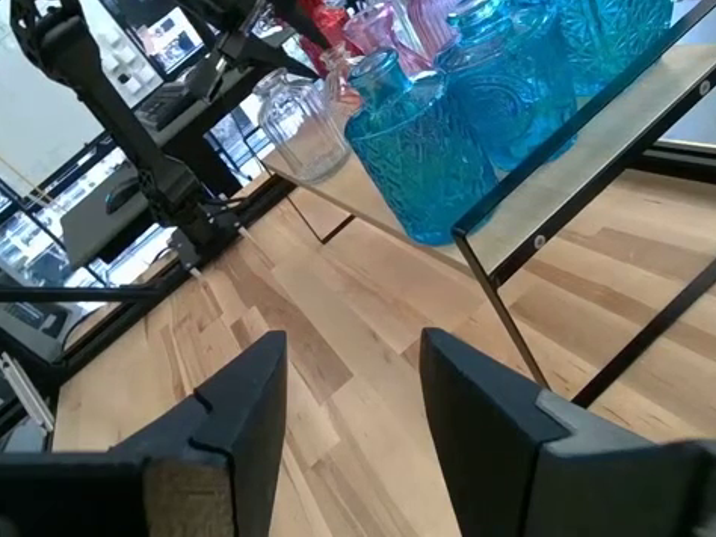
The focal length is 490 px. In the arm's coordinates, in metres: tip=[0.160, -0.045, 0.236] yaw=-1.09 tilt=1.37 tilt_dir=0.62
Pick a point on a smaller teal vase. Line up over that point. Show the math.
Smaller teal vase: at (417, 150)
Where the gripper would land: below the image
Error right in the image ≈ 0.027 m
Error up in the image ≈ 0.166 m
Image right, in the arm's axes = (cos(yaw), sin(yaw)) = (cos(-1.09), sin(-1.09)) = (0.462, -0.887)
Image up, in the arm's axes = (-sin(yaw), cos(yaw)) = (0.887, 0.462)
Move = error right * image right + error up * image up = 0.027 * (0.462, -0.887) + 0.166 * (0.887, 0.462) = (0.160, 0.053) m
New position = tip + move = (0.160, -0.045) + (0.160, 0.053) = (0.320, 0.008) m
Length of the move = sqrt(0.160^2 + 0.053^2) = 0.169 m
Already lined up (within 0.02 m)? 0.169 >= 0.02, so no
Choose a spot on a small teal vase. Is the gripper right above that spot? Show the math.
Small teal vase: at (505, 68)
Where the gripper would land: below the image
Error right in the image ≈ 0.083 m
Error up in the image ≈ 0.181 m
Image right, in the arm's axes = (cos(yaw), sin(yaw)) = (cos(-1.09), sin(-1.09)) = (0.462, -0.887)
Image up, in the arm's axes = (-sin(yaw), cos(yaw)) = (0.887, 0.462)
Move = error right * image right + error up * image up = 0.083 * (0.462, -0.887) + 0.181 * (0.887, 0.462) = (0.199, 0.010) m
New position = tip + move = (0.160, -0.045) + (0.199, 0.010) = (0.359, -0.035) m
Length of the move = sqrt(0.199^2 + 0.010^2) = 0.199 m
Lined up (within 0.02 m)? 0.199 >= 0.02, so no
